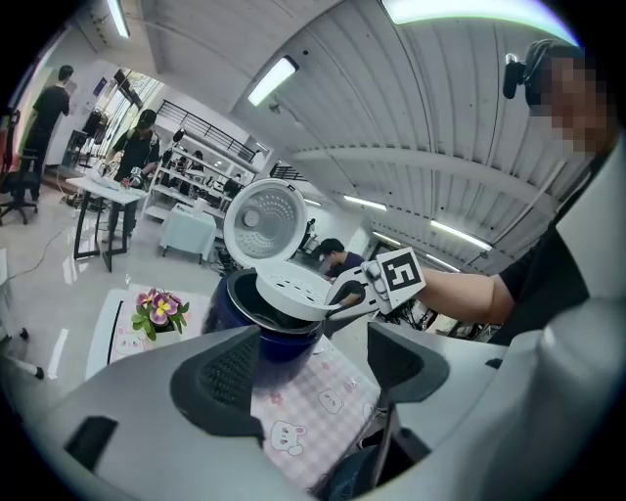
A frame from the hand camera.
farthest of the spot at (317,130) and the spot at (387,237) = spot at (387,237)
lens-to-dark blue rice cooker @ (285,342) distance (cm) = 23
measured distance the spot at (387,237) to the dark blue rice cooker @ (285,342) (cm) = 518
